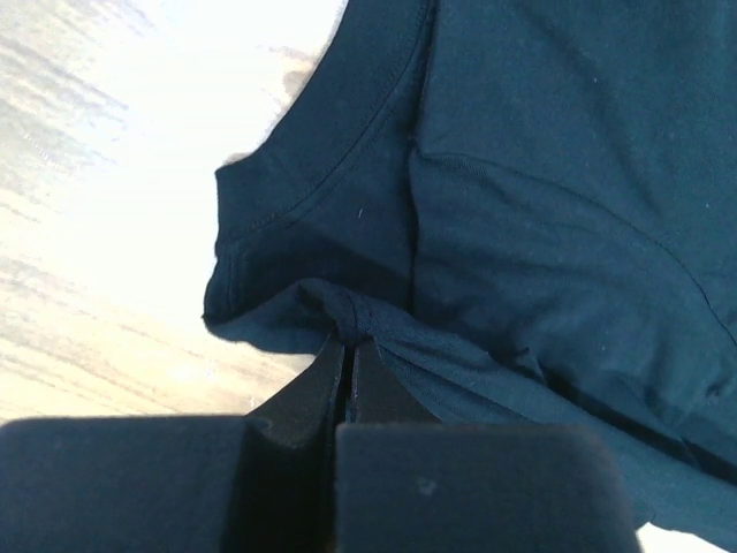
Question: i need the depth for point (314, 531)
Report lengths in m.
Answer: It's about 0.068 m away.

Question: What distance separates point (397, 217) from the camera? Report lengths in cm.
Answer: I'd say 18.6 cm.

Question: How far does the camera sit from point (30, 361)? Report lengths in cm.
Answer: 19.9 cm.

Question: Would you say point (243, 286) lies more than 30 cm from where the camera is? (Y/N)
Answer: N.

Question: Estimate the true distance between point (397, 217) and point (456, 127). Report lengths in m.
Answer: About 0.042 m, straight-line.

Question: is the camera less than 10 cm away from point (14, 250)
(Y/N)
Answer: N.

